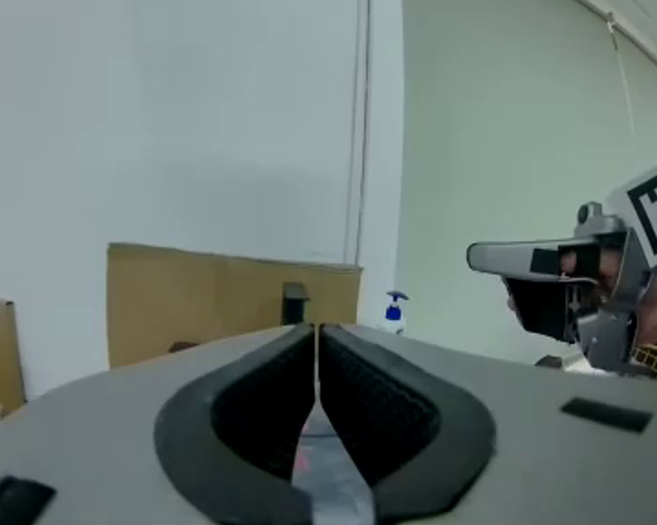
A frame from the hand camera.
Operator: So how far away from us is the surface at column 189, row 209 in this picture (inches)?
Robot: 24.1 in
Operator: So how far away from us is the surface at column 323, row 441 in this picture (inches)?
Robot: 22.4 in
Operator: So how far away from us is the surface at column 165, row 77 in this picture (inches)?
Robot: 21.0 in
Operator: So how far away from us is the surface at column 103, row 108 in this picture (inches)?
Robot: 20.5 in
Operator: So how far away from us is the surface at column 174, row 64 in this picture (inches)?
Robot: 20.9 in
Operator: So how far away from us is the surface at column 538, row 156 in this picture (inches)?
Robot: 37.4 in
